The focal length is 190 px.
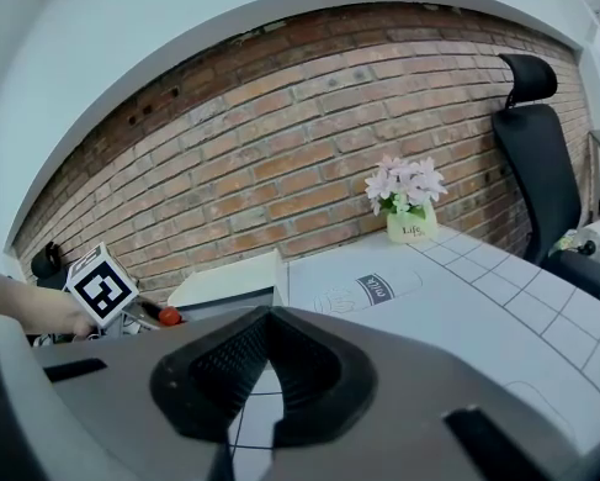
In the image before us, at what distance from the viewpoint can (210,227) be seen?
0.53 m

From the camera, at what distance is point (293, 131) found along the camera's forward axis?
0.45 meters

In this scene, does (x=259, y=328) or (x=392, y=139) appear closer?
(x=259, y=328)

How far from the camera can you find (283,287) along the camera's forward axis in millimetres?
387

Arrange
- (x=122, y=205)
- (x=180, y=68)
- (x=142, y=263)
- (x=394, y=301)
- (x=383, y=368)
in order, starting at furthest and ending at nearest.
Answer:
1. (x=142, y=263)
2. (x=122, y=205)
3. (x=180, y=68)
4. (x=394, y=301)
5. (x=383, y=368)

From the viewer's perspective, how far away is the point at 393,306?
28.6 cm

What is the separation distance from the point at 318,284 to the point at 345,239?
195 millimetres

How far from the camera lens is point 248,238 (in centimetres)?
54.3

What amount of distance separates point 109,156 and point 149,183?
0.802 feet

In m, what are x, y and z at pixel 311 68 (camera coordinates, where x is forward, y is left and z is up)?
(0.397, -0.051, 0.471)

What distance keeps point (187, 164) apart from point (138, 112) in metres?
0.29

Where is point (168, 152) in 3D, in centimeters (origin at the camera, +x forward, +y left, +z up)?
(44.7, 40.4, 27.1)

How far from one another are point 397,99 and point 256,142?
0.43 metres

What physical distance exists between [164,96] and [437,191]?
796 mm

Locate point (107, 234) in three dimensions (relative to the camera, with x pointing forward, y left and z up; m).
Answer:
(0.524, 0.782, 0.000)

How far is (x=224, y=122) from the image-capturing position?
1.424ft

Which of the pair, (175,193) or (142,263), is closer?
(175,193)

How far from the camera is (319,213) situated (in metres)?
0.53

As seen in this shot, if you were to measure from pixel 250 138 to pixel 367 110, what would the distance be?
13.35 inches

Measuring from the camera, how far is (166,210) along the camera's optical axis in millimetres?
505

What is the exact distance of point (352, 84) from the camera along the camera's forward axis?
1.369ft

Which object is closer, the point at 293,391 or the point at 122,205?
the point at 293,391

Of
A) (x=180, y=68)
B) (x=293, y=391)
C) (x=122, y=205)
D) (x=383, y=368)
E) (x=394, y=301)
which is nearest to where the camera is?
(x=383, y=368)
